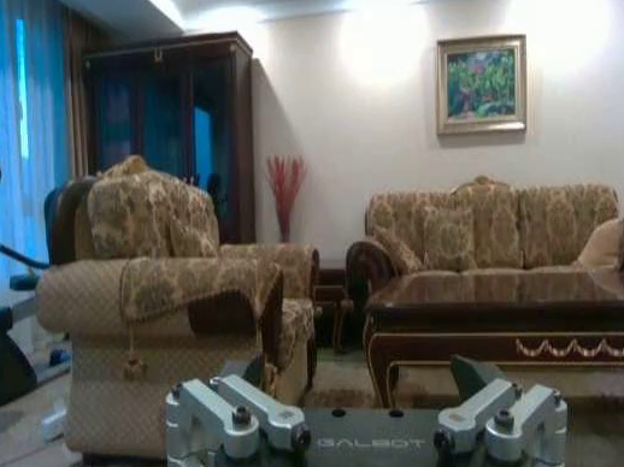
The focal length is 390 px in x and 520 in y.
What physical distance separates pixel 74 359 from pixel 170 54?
2534 mm

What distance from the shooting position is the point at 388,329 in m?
1.64

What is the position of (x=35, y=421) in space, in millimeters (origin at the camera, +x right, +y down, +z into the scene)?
(-1473, 757, 2166)

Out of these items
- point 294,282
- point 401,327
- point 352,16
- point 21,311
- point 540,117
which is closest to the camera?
point 401,327

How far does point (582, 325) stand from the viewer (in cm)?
146.7

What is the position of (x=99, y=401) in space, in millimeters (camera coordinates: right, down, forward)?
(-898, 535, 1703)

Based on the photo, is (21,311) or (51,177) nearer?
(21,311)

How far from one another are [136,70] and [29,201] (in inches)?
50.13

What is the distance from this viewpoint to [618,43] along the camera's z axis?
10.411ft

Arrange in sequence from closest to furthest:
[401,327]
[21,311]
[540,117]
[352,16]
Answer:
1. [401,327]
2. [21,311]
3. [540,117]
4. [352,16]

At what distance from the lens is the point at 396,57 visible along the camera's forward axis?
3.59m

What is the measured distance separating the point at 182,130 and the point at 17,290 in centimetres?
162.2

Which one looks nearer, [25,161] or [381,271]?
[381,271]

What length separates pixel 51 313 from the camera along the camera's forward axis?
1.64 meters

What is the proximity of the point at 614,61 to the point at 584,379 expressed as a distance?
227.9 cm

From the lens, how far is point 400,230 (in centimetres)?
327.7

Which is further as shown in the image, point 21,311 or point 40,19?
point 40,19

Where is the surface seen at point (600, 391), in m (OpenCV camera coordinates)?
(1.616, 0.665, 2.039)

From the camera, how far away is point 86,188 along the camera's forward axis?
175.0cm

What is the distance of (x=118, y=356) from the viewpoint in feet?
5.54

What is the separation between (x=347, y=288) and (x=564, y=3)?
2737mm

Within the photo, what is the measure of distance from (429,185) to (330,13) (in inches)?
61.44

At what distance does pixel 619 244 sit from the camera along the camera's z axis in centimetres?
255.5
